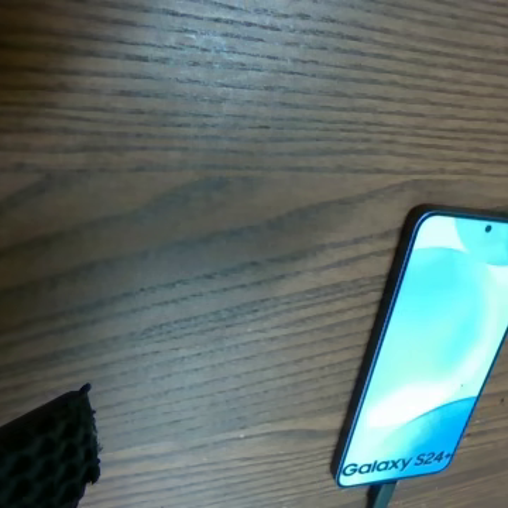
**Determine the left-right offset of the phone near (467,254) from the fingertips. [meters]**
0.067 to the right

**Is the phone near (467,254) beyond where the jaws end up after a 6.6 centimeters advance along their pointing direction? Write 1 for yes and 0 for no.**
1

